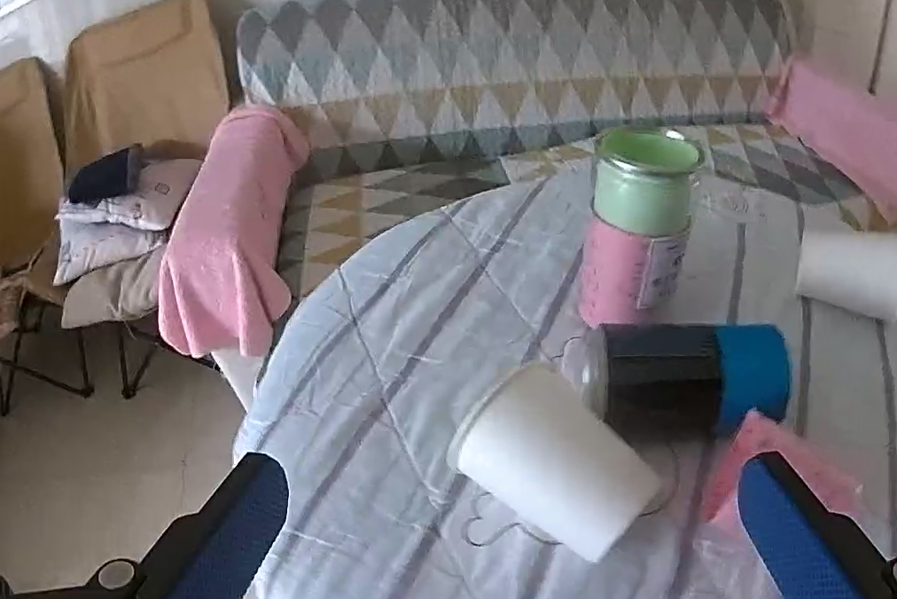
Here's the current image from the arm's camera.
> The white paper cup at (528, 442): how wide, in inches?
2.3 inches
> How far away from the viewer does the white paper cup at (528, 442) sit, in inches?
9.4 inches
